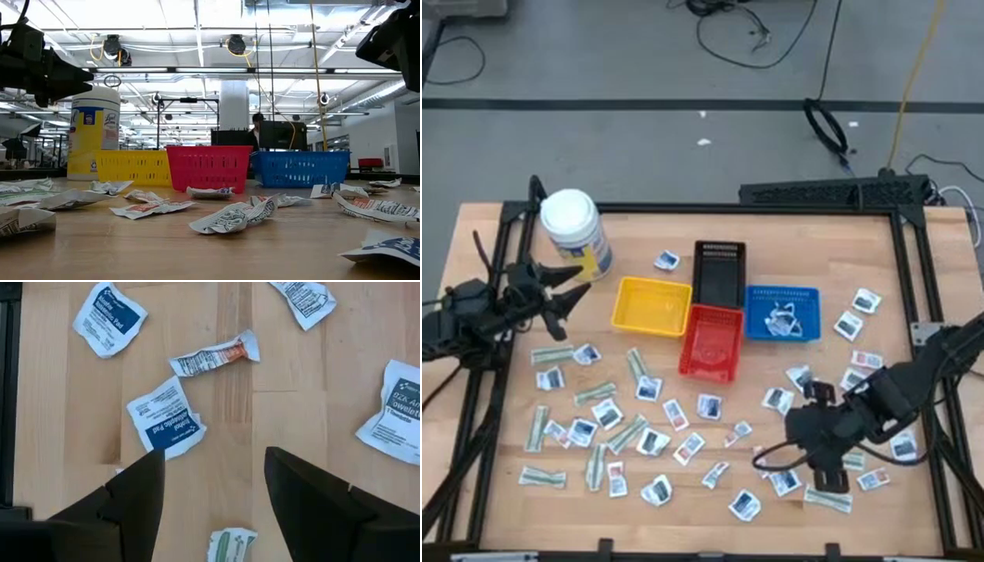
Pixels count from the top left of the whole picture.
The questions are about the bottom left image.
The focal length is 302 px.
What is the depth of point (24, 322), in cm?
24.4
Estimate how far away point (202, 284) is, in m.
0.213
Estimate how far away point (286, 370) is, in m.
0.198
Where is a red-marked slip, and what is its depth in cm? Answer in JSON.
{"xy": [213, 356], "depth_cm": 20.4}
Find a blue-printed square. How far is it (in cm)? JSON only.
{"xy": [165, 425], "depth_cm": 21.3}
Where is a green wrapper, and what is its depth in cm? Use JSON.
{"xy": [225, 550], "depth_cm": 19.7}
